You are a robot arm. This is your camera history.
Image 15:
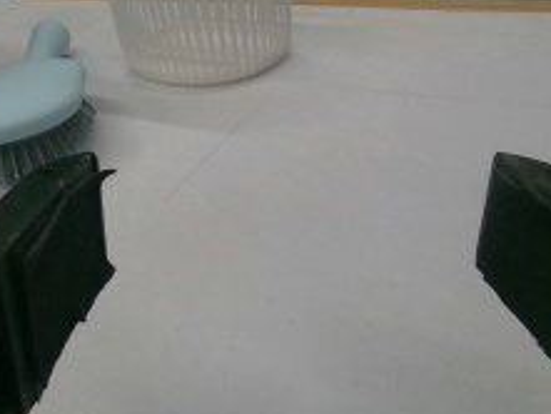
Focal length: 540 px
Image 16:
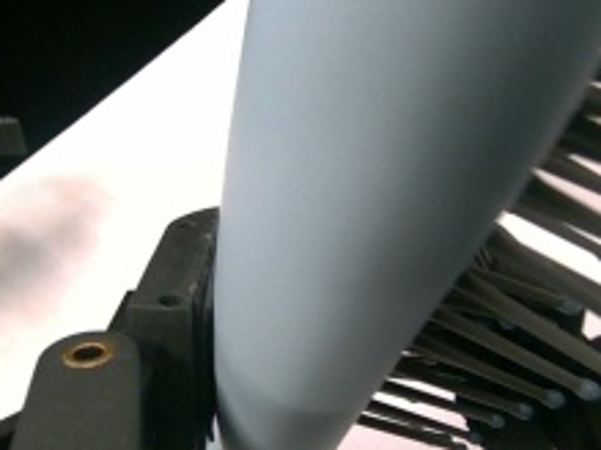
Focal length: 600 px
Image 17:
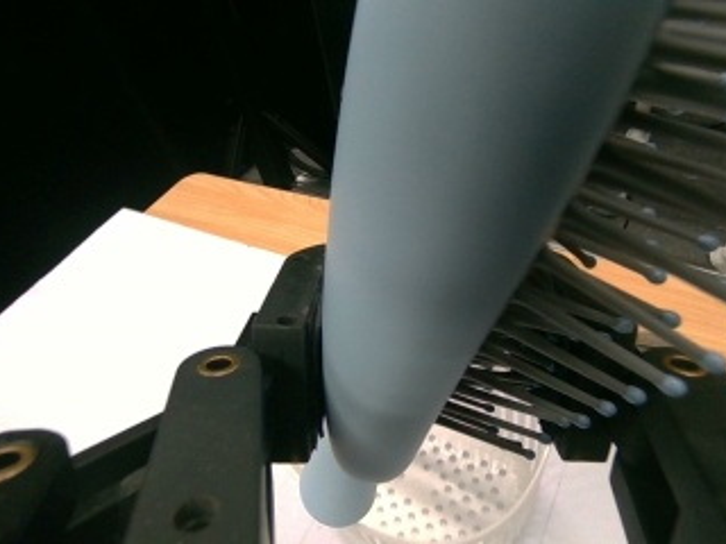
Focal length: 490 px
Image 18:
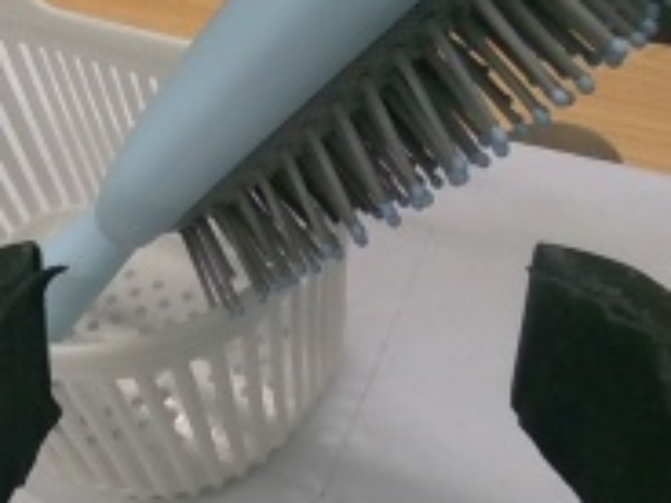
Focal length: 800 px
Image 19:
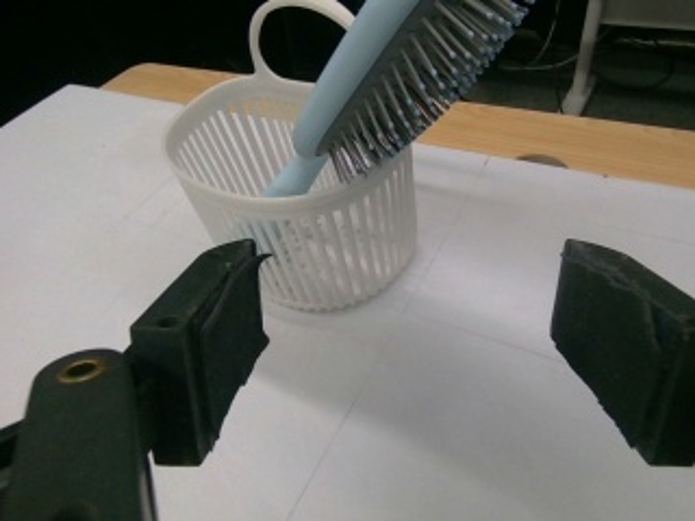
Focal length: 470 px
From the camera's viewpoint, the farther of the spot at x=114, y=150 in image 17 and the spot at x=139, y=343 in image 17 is the spot at x=114, y=150 in image 17.
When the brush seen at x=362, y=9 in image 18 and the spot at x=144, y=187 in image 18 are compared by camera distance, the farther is the spot at x=144, y=187 in image 18.
